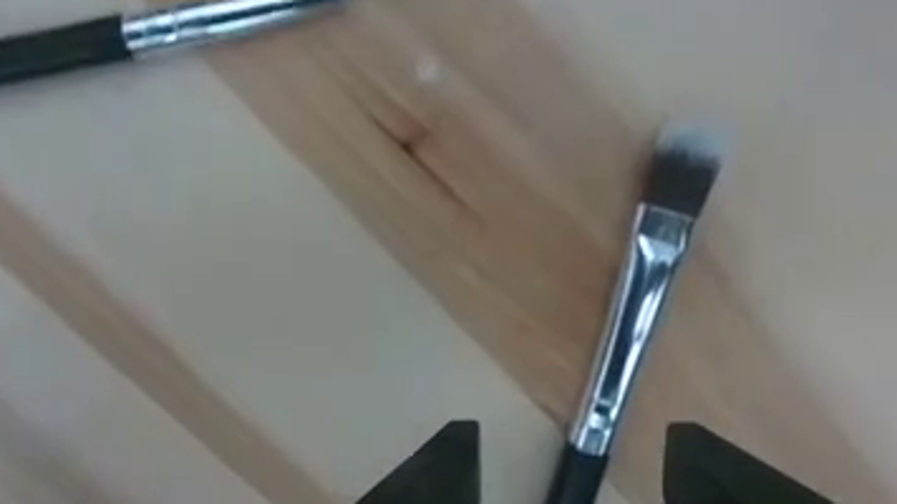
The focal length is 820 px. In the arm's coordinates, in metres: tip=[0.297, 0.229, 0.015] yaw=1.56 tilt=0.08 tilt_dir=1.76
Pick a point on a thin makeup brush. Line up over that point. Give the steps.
Thin makeup brush: pixel (681, 177)
Spot straight below the gripper: (553, 381)
Gap right in the image ≈ 0.019 m
Gap up in the image ≈ 0.032 m
Image right, in the arm's axes = (cos(yaw), sin(yaw)) = (cos(1.56), sin(1.56)) = (0.011, 1.000)
Image up, in the arm's axes = (-sin(yaw), cos(yaw)) = (-1.000, 0.011)
Move = gap right × image right + gap up × image up = 0.019 × (0.011, 1.000) + 0.032 × (-1.000, 0.011) = (-0.032, 0.019) m
Target = tip + move = (0.297, 0.229) + (-0.032, 0.019) = (0.265, 0.248) m
Distance to move = √((-0.032)² + 0.019²) = 0.037 m
Lined up to begin with (within 0.02 m)? 0.037 ≥ 0.02, so no
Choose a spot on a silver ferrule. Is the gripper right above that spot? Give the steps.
Silver ferrule: pixel (658, 243)
Spot straight below the gripper: (553, 381)
Gap right in the image ≈ 0.015 m
Gap up in the image ≈ 0.022 m
Image right, in the arm's axes = (cos(yaw), sin(yaw)) = (cos(1.56), sin(1.56)) = (0.011, 1.000)
Image up, in the arm's axes = (-sin(yaw), cos(yaw)) = (-1.000, 0.011)
Move = gap right × image right + gap up × image up = 0.015 × (0.011, 1.000) + 0.022 × (-1.000, 0.011) = (-0.022, 0.015) m
Target = tip + move = (0.297, 0.229) + (-0.022, 0.015) = (0.275, 0.244) m
Distance to move = √((-0.022)² + 0.015²) = 0.027 m
Lined up (within 0.02 m)? 0.027 ≥ 0.02, so no
